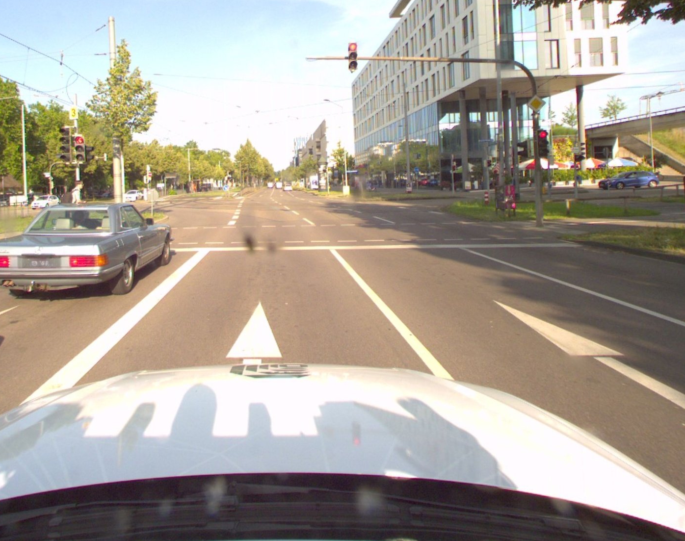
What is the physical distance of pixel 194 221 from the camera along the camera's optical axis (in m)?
19.2

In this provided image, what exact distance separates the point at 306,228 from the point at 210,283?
9049 mm

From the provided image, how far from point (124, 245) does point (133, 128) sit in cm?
1382

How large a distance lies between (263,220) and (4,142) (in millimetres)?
53002

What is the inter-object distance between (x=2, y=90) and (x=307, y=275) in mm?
59087

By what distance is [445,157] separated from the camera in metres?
58.5

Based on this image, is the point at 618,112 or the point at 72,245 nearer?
the point at 72,245

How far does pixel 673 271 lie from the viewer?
29.4ft

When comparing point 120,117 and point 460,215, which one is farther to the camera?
point 460,215

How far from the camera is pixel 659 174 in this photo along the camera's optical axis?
142 ft

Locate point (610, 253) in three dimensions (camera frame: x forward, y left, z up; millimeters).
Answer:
(11150, -5463, 454)

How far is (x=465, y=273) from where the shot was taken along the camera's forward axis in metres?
8.48

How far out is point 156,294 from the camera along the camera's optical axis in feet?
21.7

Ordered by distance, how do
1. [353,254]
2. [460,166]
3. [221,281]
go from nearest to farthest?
[221,281] → [353,254] → [460,166]

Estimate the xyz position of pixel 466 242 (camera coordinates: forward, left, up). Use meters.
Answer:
(12.85, -3.02, 0.77)

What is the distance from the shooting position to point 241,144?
7110cm

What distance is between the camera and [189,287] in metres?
7.00

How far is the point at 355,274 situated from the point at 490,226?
9704mm

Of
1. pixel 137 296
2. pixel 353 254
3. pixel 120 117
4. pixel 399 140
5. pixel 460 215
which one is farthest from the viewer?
pixel 399 140

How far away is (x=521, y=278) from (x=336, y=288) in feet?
9.97

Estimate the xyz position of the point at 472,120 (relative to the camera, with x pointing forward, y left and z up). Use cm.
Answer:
(5814, -1518, 1774)

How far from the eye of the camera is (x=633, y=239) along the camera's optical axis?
39.5 ft

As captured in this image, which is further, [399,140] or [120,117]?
[399,140]
